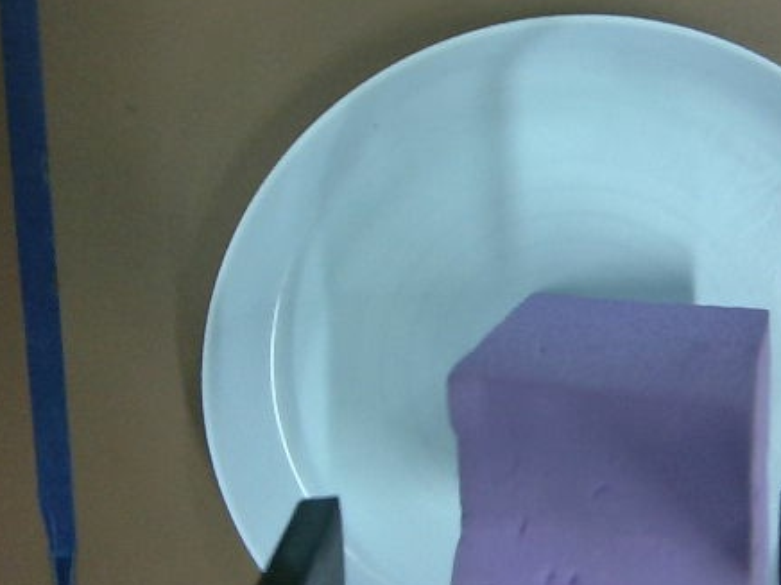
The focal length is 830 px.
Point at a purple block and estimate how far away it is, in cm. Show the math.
Pixel: (611, 419)
Opposite edges: (461, 474), (763, 474)
Size in pixels = 763 − 461 = 302 px
Actual size ≈ 5.8 cm
Depth = focal length × actual size / size in pixels = 830 × 5.8 / 302 = 15.9 cm
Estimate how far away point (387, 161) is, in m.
0.211
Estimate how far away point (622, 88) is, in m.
0.205
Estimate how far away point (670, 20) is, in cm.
20.9
